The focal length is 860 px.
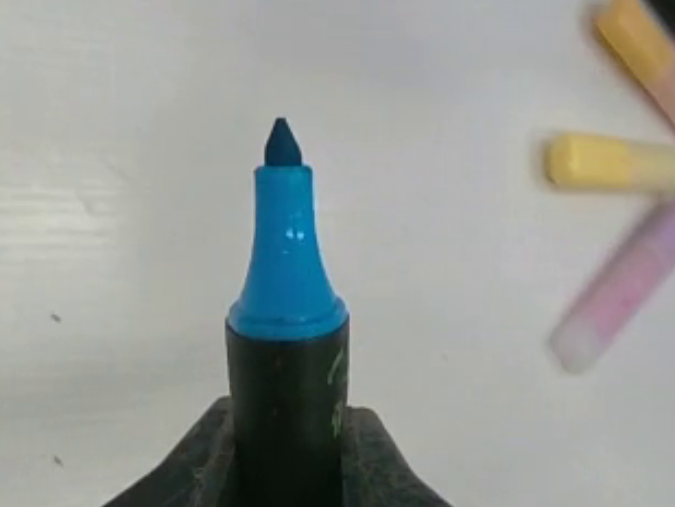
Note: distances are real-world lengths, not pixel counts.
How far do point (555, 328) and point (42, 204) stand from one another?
234 millimetres

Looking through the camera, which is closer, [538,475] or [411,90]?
[411,90]

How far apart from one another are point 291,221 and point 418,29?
269 millimetres

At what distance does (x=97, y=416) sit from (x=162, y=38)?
0.13 m

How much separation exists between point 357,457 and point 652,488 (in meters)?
0.36

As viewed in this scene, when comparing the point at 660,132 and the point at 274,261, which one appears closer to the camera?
the point at 274,261

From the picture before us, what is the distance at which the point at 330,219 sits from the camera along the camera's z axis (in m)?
0.33

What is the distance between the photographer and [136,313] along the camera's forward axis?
11.04 inches

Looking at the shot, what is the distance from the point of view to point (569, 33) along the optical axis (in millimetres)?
411

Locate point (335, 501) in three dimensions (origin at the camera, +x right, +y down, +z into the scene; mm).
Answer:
(0, 35, 117)

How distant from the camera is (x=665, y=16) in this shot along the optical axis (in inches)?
17.72

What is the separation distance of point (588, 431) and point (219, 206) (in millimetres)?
213

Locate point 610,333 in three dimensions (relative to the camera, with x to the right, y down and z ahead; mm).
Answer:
(127, 38, 397)

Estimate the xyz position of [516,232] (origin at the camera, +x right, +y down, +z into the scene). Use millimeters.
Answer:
(79, -9, 382)

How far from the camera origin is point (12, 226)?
0.26 m

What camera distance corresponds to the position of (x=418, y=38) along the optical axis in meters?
0.36

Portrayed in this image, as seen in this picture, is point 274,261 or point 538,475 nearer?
point 274,261

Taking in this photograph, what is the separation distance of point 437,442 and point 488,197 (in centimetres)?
10.7

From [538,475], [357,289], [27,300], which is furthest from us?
[538,475]

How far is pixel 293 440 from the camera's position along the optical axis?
110 millimetres

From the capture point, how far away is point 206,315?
0.965 ft

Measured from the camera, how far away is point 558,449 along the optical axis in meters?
0.39

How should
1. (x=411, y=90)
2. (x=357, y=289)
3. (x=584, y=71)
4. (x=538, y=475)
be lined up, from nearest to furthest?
(x=357, y=289) < (x=411, y=90) < (x=538, y=475) < (x=584, y=71)
